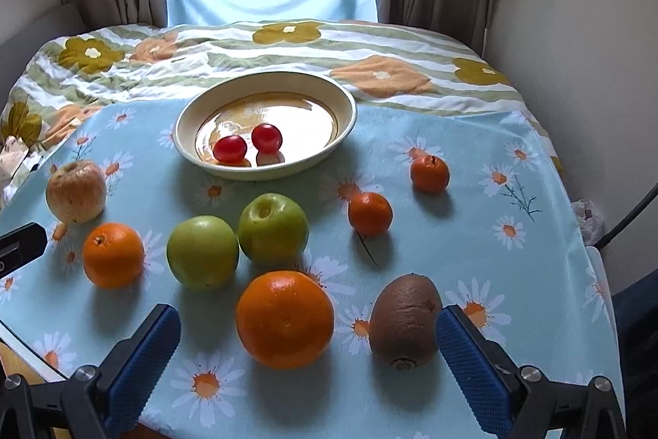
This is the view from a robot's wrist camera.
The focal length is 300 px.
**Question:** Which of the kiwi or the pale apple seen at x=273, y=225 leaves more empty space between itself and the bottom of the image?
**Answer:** the pale apple

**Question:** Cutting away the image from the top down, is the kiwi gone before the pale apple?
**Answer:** no

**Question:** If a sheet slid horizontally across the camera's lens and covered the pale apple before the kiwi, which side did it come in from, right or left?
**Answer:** left

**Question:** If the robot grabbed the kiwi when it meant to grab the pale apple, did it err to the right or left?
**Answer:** right

